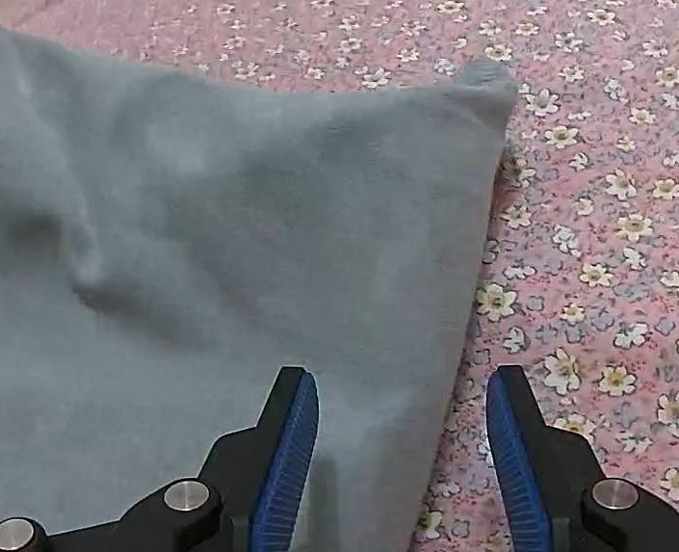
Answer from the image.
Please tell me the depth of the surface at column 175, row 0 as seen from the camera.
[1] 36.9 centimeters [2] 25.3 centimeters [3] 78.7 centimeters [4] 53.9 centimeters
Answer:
[1]
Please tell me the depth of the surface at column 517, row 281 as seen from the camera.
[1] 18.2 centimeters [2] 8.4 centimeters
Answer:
[1]
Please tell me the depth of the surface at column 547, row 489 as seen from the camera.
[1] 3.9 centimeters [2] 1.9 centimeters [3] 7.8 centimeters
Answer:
[3]
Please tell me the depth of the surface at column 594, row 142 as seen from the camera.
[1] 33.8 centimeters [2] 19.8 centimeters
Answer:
[2]
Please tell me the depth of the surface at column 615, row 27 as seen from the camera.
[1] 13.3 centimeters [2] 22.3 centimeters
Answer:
[2]
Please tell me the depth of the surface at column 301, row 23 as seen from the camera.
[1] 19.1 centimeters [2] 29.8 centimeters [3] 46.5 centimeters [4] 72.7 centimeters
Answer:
[2]
